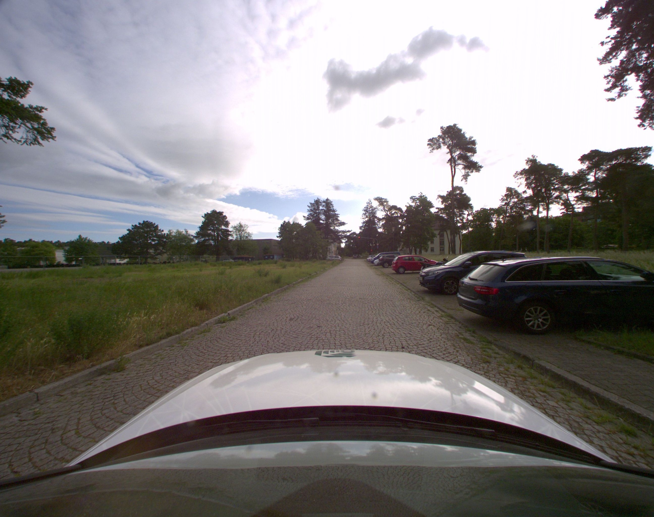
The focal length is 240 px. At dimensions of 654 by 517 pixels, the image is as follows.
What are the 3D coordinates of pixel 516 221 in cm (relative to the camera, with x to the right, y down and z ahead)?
(5777, -1088, 7666)

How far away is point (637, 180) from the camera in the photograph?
136 feet

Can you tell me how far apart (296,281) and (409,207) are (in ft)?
167

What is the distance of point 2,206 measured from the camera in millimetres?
18560

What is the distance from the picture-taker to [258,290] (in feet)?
34.5

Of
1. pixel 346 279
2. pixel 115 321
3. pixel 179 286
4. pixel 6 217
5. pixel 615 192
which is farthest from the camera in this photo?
pixel 615 192

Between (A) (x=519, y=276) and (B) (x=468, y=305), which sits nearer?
(A) (x=519, y=276)

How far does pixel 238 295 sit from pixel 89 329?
4929 mm

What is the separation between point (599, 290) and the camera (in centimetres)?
451

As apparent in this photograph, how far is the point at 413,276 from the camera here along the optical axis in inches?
653

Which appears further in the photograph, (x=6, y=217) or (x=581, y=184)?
(x=581, y=184)

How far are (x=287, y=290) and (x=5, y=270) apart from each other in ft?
93.6

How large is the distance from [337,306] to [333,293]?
95.7 inches

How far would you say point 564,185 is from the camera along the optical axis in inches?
1858

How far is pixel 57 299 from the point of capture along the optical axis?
20.0 feet

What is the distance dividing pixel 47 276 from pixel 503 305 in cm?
2887

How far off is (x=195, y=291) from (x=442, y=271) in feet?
29.5

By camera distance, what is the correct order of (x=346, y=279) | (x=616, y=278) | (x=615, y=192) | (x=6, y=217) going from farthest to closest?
1. (x=615, y=192)
2. (x=6, y=217)
3. (x=346, y=279)
4. (x=616, y=278)

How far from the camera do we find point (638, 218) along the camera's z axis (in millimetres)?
40084

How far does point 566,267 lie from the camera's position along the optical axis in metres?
4.95

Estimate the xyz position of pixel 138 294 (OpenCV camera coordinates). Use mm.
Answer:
(-6550, 1271, 8304)

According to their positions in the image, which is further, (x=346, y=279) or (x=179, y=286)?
(x=346, y=279)

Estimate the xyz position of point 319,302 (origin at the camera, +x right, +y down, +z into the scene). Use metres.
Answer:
(-0.39, 1.46, 7.95)
